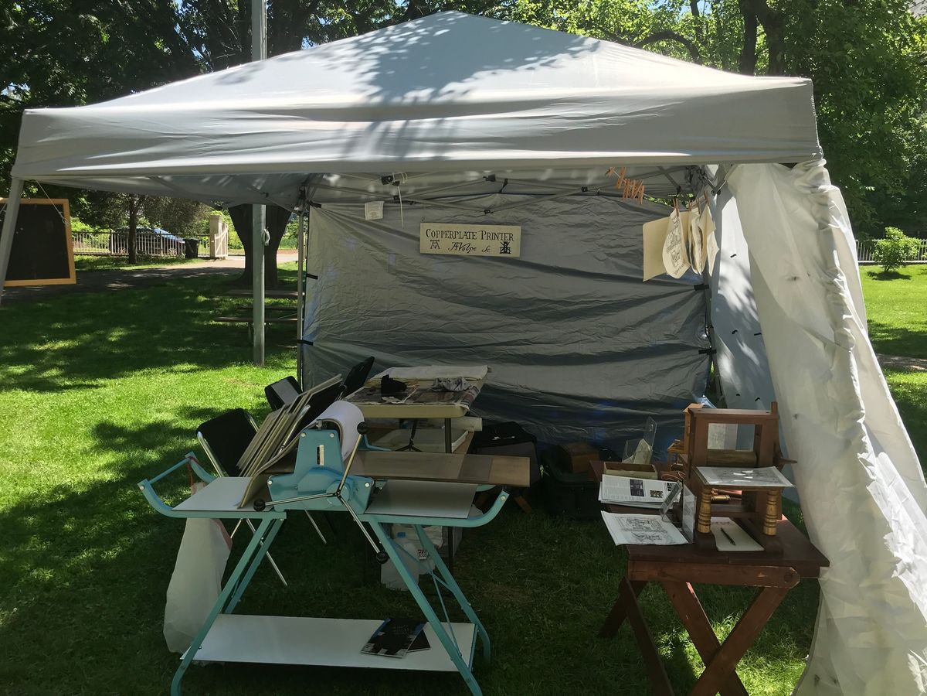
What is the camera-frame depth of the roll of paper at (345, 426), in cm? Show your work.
Edges: (321, 413), (352, 453)
Real span parallel to the image plane: about 16.6 cm
Span in the image = sqrt((352 - 321)^2 + (453 - 413)^2) = 51 px
Focal length: about 710 px
Distance from the camera = focal length * real span / span in the image = 710 * 16.6 / 51 = 231.1 cm
